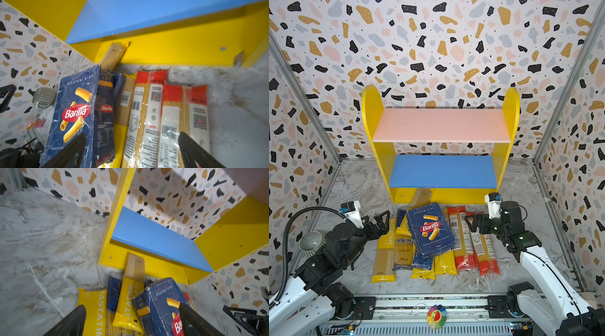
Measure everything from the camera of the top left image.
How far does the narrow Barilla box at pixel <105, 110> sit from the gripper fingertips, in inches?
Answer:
5.1
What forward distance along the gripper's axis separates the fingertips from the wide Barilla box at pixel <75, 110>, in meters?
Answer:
0.108
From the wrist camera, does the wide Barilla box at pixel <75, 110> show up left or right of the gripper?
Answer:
left
